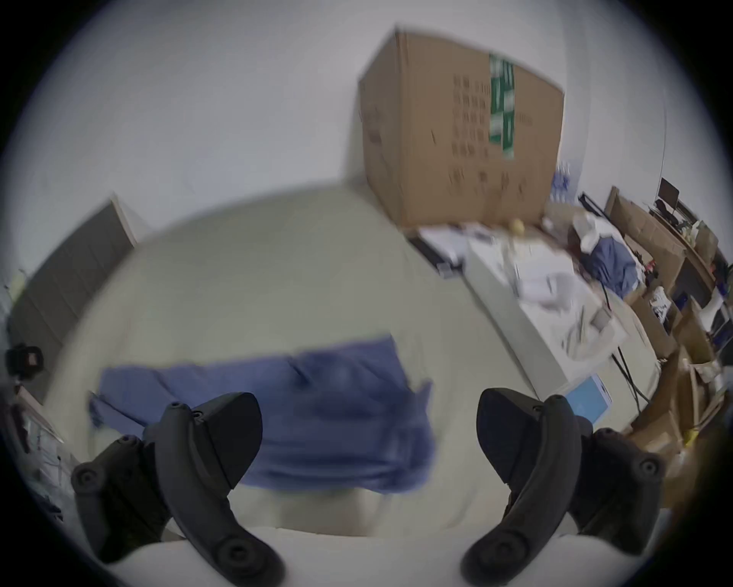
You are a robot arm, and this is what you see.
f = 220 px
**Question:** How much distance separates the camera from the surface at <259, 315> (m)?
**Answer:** Estimated at 0.349 m.

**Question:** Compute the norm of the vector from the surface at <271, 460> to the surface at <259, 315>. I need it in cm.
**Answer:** approx 23.7 cm

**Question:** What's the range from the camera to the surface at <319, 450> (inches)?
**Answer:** 7.7 in from the camera.

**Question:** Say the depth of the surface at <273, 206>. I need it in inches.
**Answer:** About 30.3 in.

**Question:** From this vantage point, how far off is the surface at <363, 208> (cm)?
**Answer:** Roughly 67.6 cm from the viewpoint.

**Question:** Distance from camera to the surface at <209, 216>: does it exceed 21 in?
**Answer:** yes

